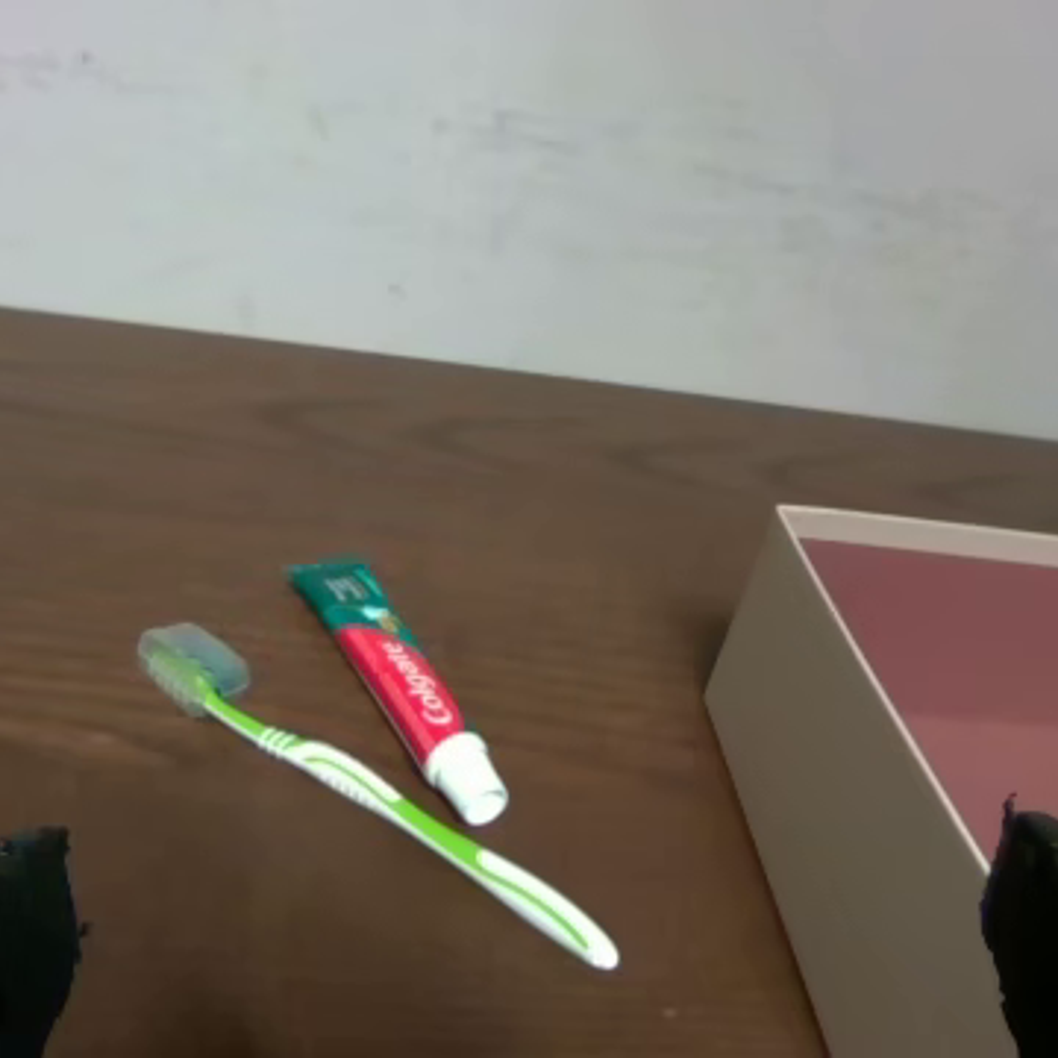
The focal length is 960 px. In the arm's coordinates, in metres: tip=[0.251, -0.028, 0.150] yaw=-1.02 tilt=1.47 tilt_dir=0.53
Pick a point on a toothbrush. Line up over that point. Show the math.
Toothbrush: pixel (195, 665)
Going straight down, the gripper lands: below the picture
Gap right in the picture ≈ -0.079 m
Gap up in the picture ≈ 0.188 m
Picture right, in the arm's axes = (cos(yaw), sin(yaw)) = (cos(-1.02), sin(-1.02)) = (0.523, -0.852)
Picture up, in the arm's axes = (-sin(yaw), cos(yaw)) = (0.852, 0.523)
Move = gap right * picture right + gap up * picture up = -0.079 * (0.523, -0.852) + 0.188 * (0.852, 0.523) = (0.119, 0.166) m
Target = tip + move = (0.251, -0.028) + (0.119, 0.166) = (0.370, 0.138) m
Distance to move = sqrt(0.119^2 + 0.166^2) = 0.204 m
Already lined up (within 0.02 m)? 0.204 >= 0.02, so no
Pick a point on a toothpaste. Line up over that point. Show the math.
Toothpaste: pixel (339, 589)
Going straight down, the gripper lands: below the picture
Gap right in the picture ≈ -0.039 m
Gap up in the picture ≈ 0.244 m
Picture right, in the arm's axes = (cos(yaw), sin(yaw)) = (cos(-1.02), sin(-1.02)) = (0.523, -0.852)
Picture up, in the arm's axes = (-sin(yaw), cos(yaw)) = (0.852, 0.523)
Move = gap right * picture right + gap up * picture up = -0.039 * (0.523, -0.852) + 0.244 * (0.852, 0.523) = (0.187, 0.161) m
Target = tip + move = (0.251, -0.028) + (0.187, 0.161) = (0.438, 0.133) m
Distance to move = sqrt(0.187^2 + 0.161^2) = 0.247 m
Already lined up (within 0.02 m)? 0.247 >= 0.02, so no
